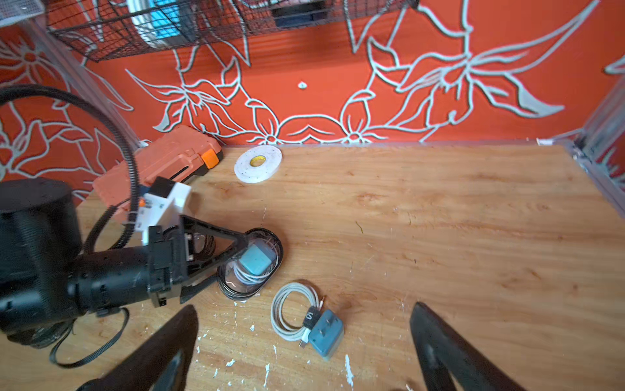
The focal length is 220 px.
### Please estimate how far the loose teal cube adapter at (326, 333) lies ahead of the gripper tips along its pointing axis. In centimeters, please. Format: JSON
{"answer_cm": 9.7}

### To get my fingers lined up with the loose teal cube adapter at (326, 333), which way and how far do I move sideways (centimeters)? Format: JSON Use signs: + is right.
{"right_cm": 2.3}

